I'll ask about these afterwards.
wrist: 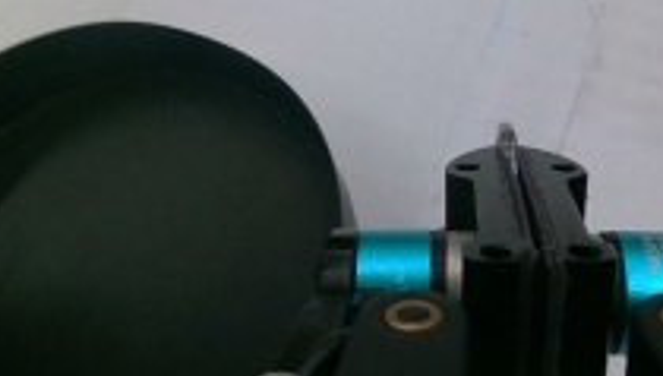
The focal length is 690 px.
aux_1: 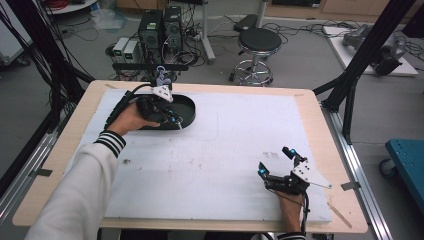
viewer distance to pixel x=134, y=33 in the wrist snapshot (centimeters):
23.4
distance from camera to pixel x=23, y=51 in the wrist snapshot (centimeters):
23.5
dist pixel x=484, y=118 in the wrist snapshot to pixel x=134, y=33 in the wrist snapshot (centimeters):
11.9
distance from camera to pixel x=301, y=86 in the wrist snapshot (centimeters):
24.6
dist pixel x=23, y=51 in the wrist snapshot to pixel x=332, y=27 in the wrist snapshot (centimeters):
10.1
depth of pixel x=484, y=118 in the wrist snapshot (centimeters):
22.9
